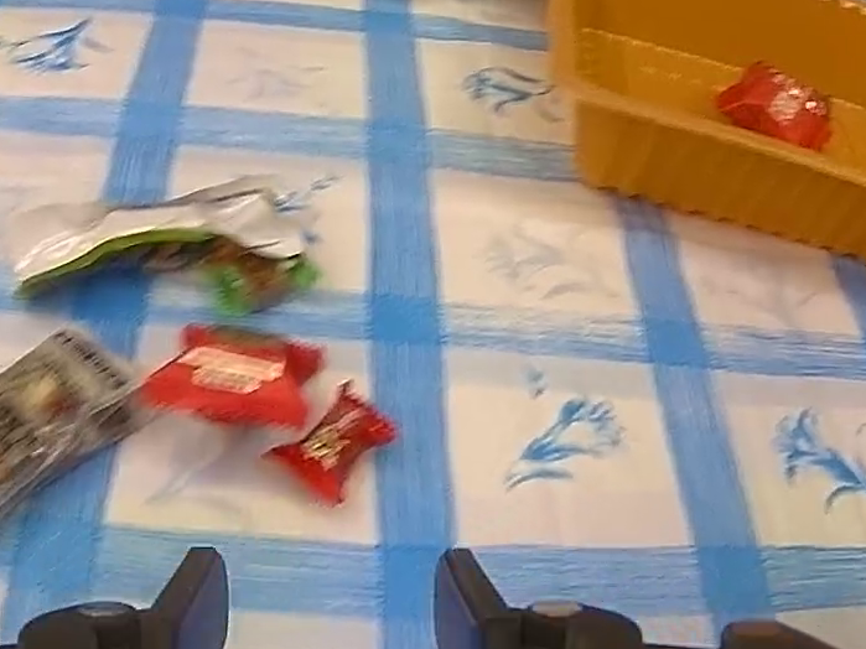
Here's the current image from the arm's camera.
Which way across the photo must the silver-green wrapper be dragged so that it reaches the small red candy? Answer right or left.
right
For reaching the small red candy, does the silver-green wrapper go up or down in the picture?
down
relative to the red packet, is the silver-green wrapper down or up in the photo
up
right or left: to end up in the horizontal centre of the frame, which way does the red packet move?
right
